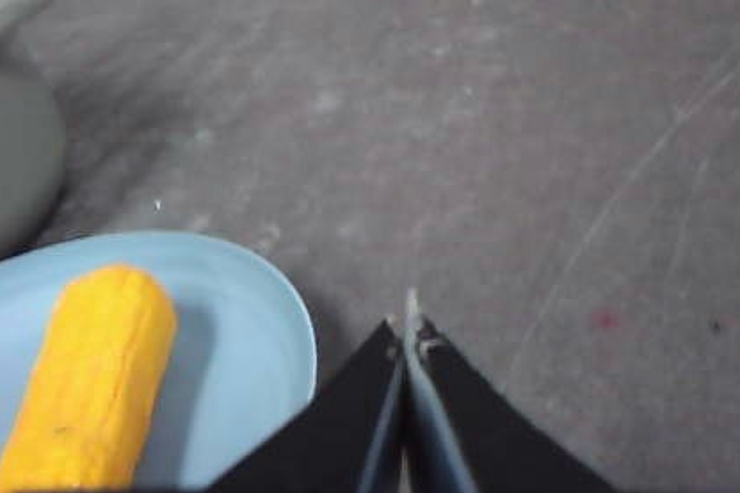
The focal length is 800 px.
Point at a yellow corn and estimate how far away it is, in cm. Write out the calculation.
Pixel: (79, 435)
Edge pixels: (32, 372), (149, 415)
Size in the image = √((149 − 32)² + (415 − 372)²) = 125 px
Physical size ≈ 3.9 cm
Depth = focal length × physical size ÷ size in the image = 800 × 3.9 ÷ 125 = 25.0 cm
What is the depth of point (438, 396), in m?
0.099
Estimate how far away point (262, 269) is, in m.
0.319
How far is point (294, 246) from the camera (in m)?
0.369
